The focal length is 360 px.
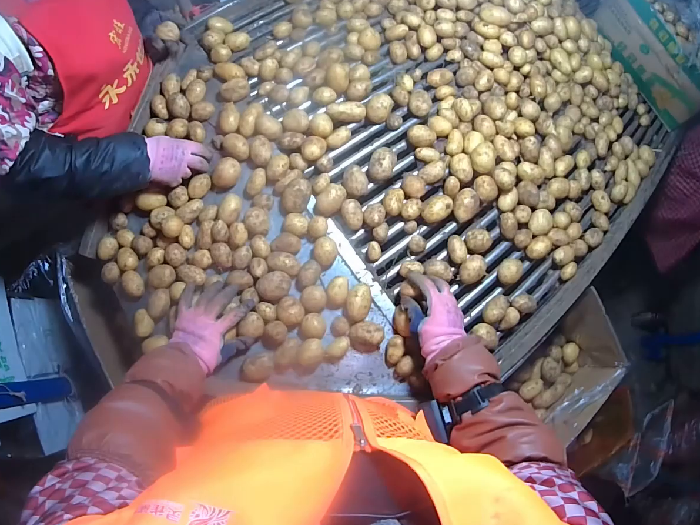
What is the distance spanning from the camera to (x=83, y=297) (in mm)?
654

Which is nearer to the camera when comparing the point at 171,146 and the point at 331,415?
the point at 331,415

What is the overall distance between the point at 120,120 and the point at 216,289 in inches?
14.81

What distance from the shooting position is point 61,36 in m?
0.321

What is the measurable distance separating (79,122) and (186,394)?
0.483m

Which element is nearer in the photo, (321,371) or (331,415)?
(331,415)

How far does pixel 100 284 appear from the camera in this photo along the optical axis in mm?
731

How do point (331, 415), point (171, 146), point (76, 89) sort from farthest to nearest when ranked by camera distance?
1. point (171, 146)
2. point (76, 89)
3. point (331, 415)

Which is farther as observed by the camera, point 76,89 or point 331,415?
point 76,89

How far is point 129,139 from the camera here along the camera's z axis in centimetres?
47.9

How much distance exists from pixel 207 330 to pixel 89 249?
299mm

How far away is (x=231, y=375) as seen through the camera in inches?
23.64

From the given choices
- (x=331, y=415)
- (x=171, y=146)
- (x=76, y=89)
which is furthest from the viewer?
(x=171, y=146)

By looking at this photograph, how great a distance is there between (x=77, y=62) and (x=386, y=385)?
747mm

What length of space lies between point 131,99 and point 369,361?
657 mm

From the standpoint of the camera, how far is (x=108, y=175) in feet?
1.518

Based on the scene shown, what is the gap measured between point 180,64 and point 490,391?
0.885 meters

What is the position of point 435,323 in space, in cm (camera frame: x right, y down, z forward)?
(12.9, 9.3, 53.2)

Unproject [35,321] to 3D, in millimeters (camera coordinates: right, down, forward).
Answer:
(-890, 201, 736)

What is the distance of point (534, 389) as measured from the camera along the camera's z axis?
0.714 metres

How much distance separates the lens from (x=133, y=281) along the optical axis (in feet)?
1.848

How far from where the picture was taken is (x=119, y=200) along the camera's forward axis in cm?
57.8

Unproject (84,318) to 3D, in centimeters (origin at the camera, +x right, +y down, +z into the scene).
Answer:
(-57.0, 13.8, 62.5)
